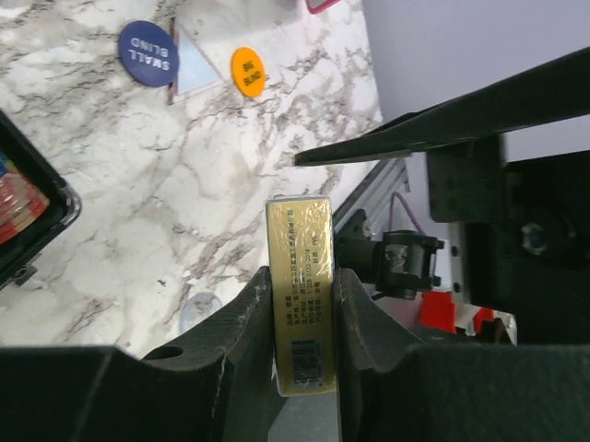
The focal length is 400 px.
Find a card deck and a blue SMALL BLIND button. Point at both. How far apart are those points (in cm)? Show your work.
Card deck: at (300, 314), depth ≈ 12.6 cm
Blue SMALL BLIND button: at (147, 54), depth ≈ 30.2 cm
Gap across the image ≈ 20.4 cm
Depth gap = 30.2 − 12.6 = 17.6 cm
Total distance = √(gap across the image² + depth gap²) = √(20.4² + 17.6²) = 26.9 cm
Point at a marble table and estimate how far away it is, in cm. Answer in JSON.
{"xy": [211, 184], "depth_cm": 37.5}
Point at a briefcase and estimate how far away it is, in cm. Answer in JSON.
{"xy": [27, 253], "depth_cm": 21.3}
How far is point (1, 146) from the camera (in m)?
0.205
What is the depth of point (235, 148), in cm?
40.1
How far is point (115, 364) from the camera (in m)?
0.038
